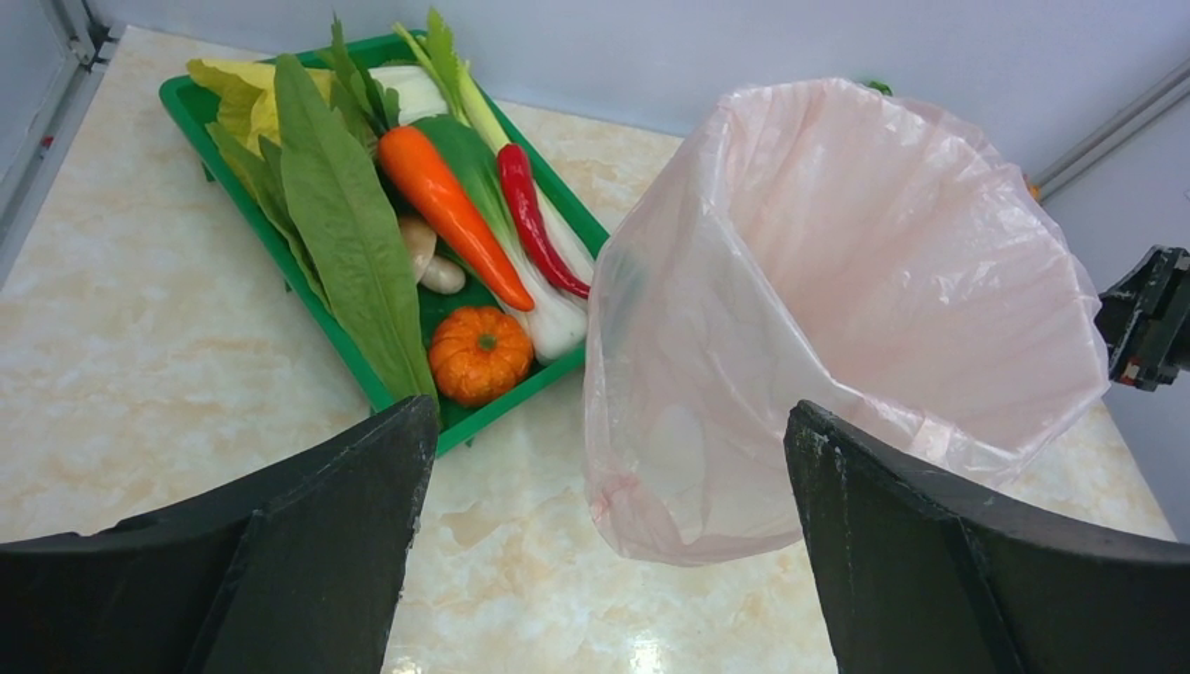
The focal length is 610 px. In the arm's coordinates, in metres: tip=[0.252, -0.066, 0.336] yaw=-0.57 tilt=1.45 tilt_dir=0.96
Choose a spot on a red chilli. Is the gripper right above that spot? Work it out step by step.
Red chilli: pixel (531, 211)
Where the gripper would land: (457, 611)
Gap right in the picture ≈ 0.012 m
Gap up in the picture ≈ 0.291 m
Picture right, in the arm's axes = (cos(yaw), sin(yaw)) = (cos(-0.57), sin(-0.57)) = (0.842, -0.540)
Picture up, in the arm's axes = (-sin(yaw), cos(yaw)) = (0.540, 0.842)
Move = gap right * picture right + gap up * picture up = 0.012 * (0.842, -0.540) + 0.291 * (0.540, 0.842) = (0.167, 0.239) m
Goal = tip + move = (0.252, -0.066) + (0.167, 0.239) = (0.419, 0.173) m
Length of the move = sqrt(0.167^2 + 0.239^2) = 0.292 m
Lined up (within 0.02 m)? 0.292 >= 0.02, so no
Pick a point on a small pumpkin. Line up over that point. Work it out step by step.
Small pumpkin: pixel (480, 354)
Where the gripper would land: (457, 611)
Gap right in the picture ≈ -0.011 m (measured in the arm's xy plane; from this camera angle, the point appears right of the landing spot)
Gap up in the picture ≈ 0.167 m
Picture right, in the arm's axes = (cos(yaw), sin(yaw)) = (cos(-0.57), sin(-0.57)) = (0.842, -0.540)
Picture up, in the arm's axes = (-sin(yaw), cos(yaw)) = (0.540, 0.842)
Move = gap right * picture right + gap up * picture up = -0.011 * (0.842, -0.540) + 0.167 * (0.540, 0.842) = (0.081, 0.147) m
Goal = tip + move = (0.252, -0.066) + (0.081, 0.147) = (0.333, 0.081) m
Length of the move = sqrt(0.081^2 + 0.147^2) = 0.168 m
Lined up already (within 0.02 m)? 0.168 >= 0.02, so no
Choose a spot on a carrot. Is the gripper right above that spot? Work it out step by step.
Carrot: pixel (449, 211)
Where the gripper would land: (457, 611)
Gap right in the picture ≈ -0.051 m
Gap up in the picture ≈ 0.261 m
Picture right, in the arm's axes = (cos(yaw), sin(yaw)) = (cos(-0.57), sin(-0.57)) = (0.842, -0.540)
Picture up, in the arm's axes = (-sin(yaw), cos(yaw)) = (0.540, 0.842)
Move = gap right * picture right + gap up * picture up = -0.051 * (0.842, -0.540) + 0.261 * (0.540, 0.842) = (0.098, 0.247) m
Goal = tip + move = (0.252, -0.066) + (0.098, 0.247) = (0.350, 0.181) m
Length of the move = sqrt(0.098^2 + 0.247^2) = 0.266 m
Lined up (within 0.02 m)? 0.266 >= 0.02, so no
